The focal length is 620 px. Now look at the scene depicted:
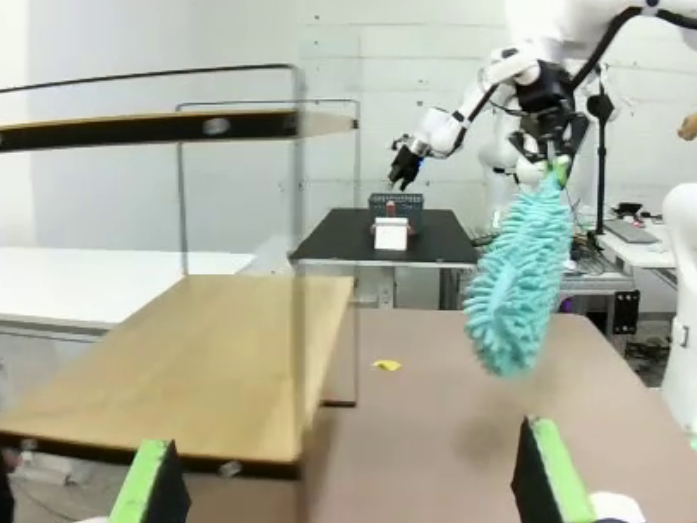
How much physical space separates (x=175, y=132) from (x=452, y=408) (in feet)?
1.773

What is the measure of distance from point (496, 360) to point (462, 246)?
161.2cm

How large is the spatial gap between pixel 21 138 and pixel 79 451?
17.6 cm

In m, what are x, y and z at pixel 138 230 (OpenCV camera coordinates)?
(-0.968, -0.143, 2.762)

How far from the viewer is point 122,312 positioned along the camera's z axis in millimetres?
1104

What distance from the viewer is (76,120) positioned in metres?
0.282

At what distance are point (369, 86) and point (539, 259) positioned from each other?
3128mm

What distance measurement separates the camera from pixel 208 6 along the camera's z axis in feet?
11.555

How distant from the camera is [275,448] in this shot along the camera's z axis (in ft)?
1.055

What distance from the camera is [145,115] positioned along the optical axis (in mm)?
279

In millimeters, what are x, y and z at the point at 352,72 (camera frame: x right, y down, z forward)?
(35, -1116, 3582)

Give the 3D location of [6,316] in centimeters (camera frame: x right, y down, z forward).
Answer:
(-66.6, 10.9, 108.7)

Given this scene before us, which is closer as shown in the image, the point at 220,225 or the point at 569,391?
the point at 569,391

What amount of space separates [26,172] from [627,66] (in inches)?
133.06

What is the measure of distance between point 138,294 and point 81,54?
1379 mm

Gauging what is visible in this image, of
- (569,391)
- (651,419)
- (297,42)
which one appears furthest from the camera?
(297,42)

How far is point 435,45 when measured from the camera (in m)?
3.537

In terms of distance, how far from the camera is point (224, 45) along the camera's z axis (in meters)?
3.563

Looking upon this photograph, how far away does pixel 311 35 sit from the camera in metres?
3.545

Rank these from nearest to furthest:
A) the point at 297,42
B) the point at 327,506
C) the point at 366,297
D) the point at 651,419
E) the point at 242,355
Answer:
the point at 242,355 < the point at 327,506 < the point at 651,419 < the point at 366,297 < the point at 297,42

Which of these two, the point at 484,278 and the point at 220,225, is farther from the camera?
the point at 220,225

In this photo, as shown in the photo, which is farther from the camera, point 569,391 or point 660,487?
point 569,391

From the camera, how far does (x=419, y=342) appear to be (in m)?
0.944
